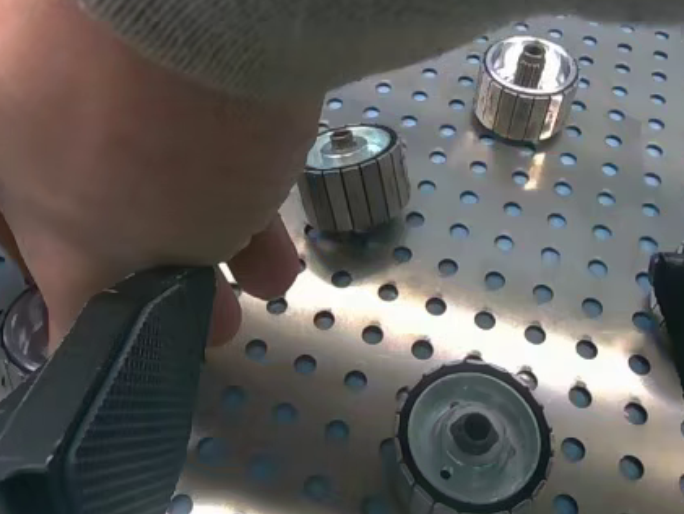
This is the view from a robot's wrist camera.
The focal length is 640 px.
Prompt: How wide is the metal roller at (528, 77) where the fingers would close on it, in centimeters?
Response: 3.5 cm

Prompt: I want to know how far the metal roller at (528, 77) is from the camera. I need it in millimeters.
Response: 235 mm

